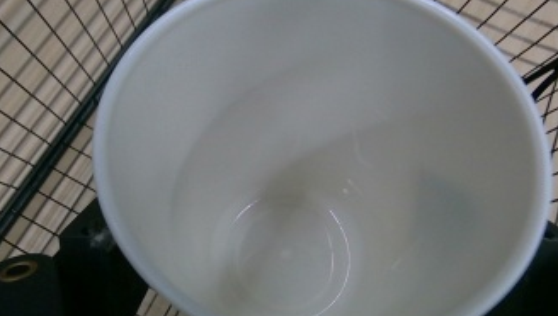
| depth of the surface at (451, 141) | 6.9 cm |
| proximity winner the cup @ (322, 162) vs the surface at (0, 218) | The cup @ (322, 162) |
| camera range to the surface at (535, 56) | 23.2 cm |
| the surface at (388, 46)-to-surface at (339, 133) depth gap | 2.2 cm |
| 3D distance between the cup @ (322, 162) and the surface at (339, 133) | 1.2 cm |
